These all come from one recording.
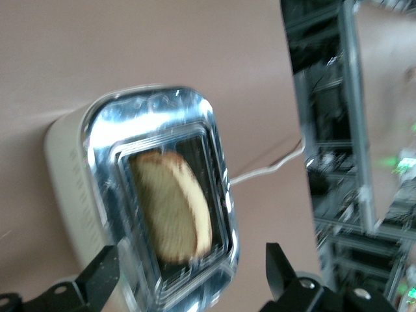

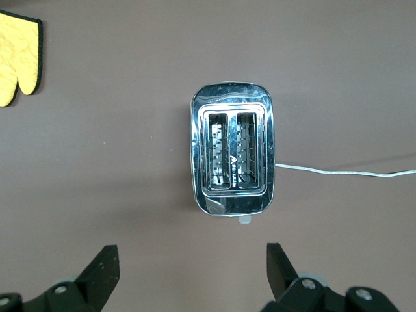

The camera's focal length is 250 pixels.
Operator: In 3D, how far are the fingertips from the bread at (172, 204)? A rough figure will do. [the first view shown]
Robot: 7 centimetres
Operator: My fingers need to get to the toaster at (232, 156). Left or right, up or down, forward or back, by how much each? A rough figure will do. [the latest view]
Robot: Right by 6 centimetres; up by 3 centimetres; forward by 30 centimetres
